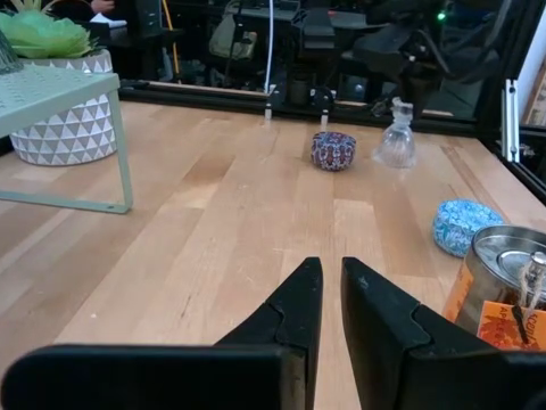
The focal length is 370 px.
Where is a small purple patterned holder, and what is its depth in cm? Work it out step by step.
Position in the image: (332, 144)
Endpoints: (312, 151), (354, 151)
Apparent size = 354 - 312 = 42 px
Real size ≈ 5.9 cm
Distance from the camera = focal length · real size / apparent size = 370 · 5.9 / 42 = 52.0 cm
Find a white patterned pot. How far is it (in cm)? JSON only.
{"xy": [67, 140], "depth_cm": 45.4}
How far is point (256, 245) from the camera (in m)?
0.36
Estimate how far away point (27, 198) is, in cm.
39.7
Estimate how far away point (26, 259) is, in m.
0.32
